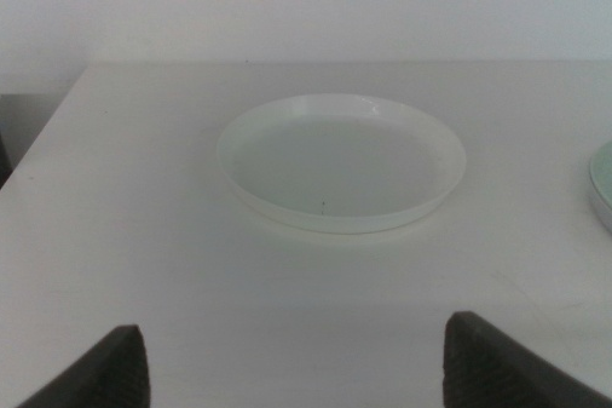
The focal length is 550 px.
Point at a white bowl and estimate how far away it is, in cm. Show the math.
Position in the image: (344, 162)
Edge pixels: (220, 164), (465, 164)
Apparent size = 465 − 220 = 245 px
Physical size ≈ 17.8 cm
Depth = focal length × physical size ÷ apparent size = 550 × 17.8 ÷ 245 = 40.0 cm
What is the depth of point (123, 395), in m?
0.10
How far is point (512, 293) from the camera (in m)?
0.31
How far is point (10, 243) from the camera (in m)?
0.35
